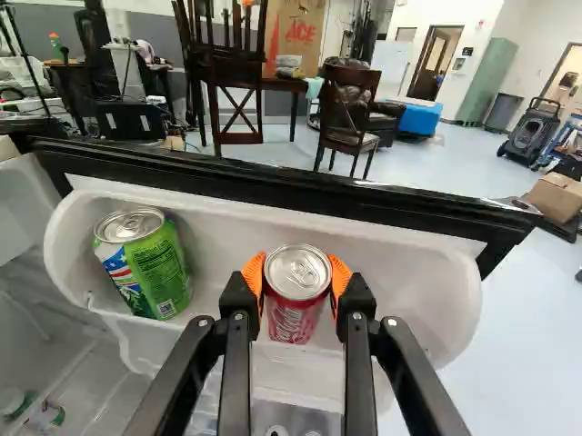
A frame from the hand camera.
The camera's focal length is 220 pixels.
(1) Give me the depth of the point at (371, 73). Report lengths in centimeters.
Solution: Roughly 134.0 centimeters.
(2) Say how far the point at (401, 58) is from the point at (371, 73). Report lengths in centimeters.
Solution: I'd say 628.4 centimeters.
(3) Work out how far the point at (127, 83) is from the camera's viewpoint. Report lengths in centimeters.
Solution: Looks like 135.1 centimeters.
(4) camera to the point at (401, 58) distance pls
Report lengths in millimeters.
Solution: Around 5883 millimeters.
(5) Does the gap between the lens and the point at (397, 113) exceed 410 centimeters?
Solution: No
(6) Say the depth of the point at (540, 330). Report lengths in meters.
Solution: Approximately 1.129 meters.
